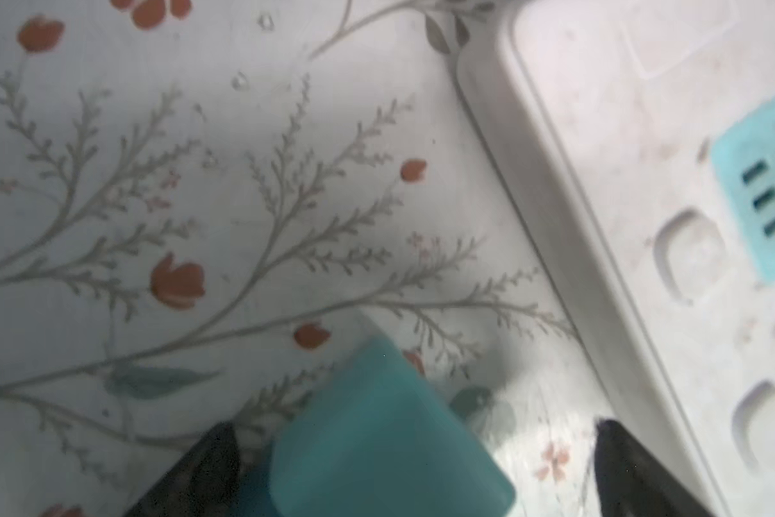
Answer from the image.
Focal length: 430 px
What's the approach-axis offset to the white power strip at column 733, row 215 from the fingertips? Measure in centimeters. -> Estimated 2.2 centimeters.
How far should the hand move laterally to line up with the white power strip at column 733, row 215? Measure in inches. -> Probably 2.8 inches right.
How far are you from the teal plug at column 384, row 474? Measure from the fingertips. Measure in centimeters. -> It measures 1.4 centimeters.
